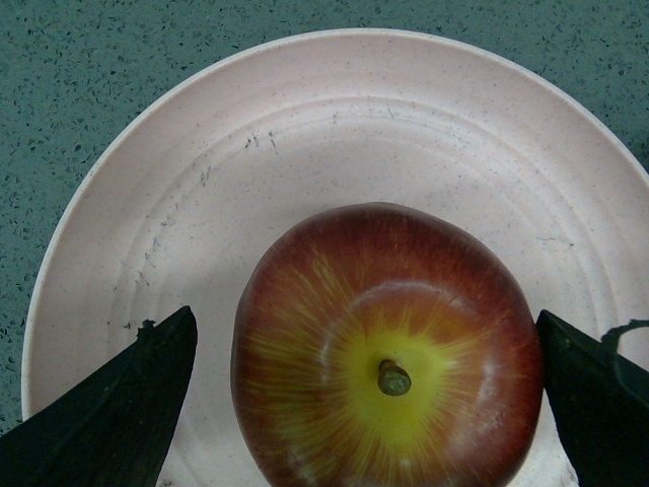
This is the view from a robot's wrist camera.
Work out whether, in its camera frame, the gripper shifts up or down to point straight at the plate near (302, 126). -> Going by the hand-eye camera, the hand must shift toward the plate near (302, 126) up.
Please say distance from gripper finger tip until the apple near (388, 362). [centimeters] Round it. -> Measured at the fingertips, my distance to the apple near (388, 362) is 2 cm.
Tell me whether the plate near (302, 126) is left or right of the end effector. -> Relative to the end effector, the plate near (302, 126) falls on the left.
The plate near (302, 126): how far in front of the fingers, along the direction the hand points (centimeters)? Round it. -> Only counting the approach direction, the plate near (302, 126) is forward of the fingertip plane by 9 cm.
